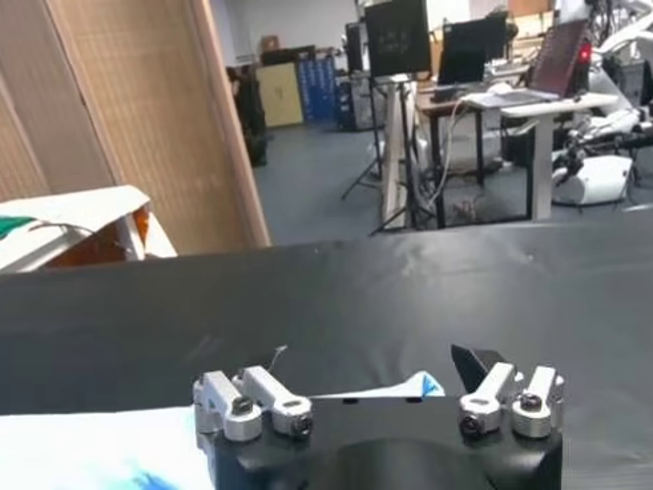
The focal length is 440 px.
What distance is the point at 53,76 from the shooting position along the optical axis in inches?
70.10

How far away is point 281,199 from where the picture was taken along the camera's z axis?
378.2 centimetres

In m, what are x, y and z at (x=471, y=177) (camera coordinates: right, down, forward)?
(1.159, -0.536, 3.437)

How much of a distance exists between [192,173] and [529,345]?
1.84 metres

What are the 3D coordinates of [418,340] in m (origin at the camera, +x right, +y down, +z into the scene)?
(0.086, 0.089, 0.403)

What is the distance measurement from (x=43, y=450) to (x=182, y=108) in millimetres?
1746

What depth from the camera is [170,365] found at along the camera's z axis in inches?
17.26

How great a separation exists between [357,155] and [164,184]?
3067 millimetres

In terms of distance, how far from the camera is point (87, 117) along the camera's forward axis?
1781 mm

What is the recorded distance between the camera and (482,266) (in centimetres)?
50.4

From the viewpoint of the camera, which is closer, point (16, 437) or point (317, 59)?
point (16, 437)

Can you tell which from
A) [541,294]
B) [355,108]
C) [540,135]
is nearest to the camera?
[541,294]

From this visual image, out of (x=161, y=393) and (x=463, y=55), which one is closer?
(x=161, y=393)

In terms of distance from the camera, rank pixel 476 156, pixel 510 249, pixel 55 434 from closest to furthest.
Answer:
pixel 55 434 < pixel 510 249 < pixel 476 156

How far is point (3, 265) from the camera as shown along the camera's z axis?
2.839 ft

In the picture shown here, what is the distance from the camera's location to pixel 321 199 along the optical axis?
359.6 cm

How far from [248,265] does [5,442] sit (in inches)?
12.62

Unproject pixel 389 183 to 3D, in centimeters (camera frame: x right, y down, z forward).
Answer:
(37.1, -36.4, 257.0)

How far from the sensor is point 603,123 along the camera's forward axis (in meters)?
1.67

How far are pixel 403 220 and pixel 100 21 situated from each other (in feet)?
5.71

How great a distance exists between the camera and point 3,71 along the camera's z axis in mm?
1961

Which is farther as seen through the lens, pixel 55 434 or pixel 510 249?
pixel 510 249

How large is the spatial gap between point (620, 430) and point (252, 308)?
0.37 meters
